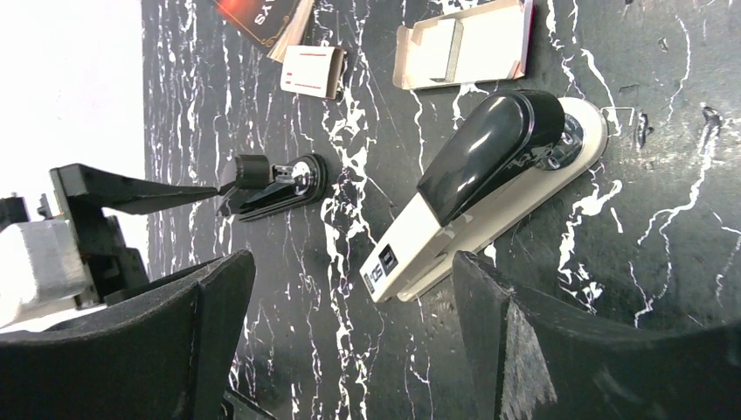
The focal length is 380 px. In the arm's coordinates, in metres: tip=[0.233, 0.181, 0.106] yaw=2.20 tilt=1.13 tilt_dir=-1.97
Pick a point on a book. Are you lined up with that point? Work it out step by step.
Book: at (271, 21)
Spot straight below the gripper: (433, 250)
Error right in the image ≈ -0.198 m
Error up in the image ≈ 0.196 m
Image right, in the arm's axes = (cos(yaw), sin(yaw)) = (cos(2.20), sin(2.20)) = (-0.589, 0.808)
Image up, in the arm's axes = (-sin(yaw), cos(yaw)) = (-0.808, -0.589)
Move = error right × image right + error up × image up = -0.198 × (-0.589, 0.808) + 0.196 × (-0.808, -0.589) = (-0.042, -0.275) m
Goal = tip + move = (0.233, 0.181) + (-0.042, -0.275) = (0.191, -0.094) m
Distance to move = √((-0.042)² + (-0.275)²) = 0.278 m
Lined up (within 0.02 m)? 0.278 ≥ 0.02, so no
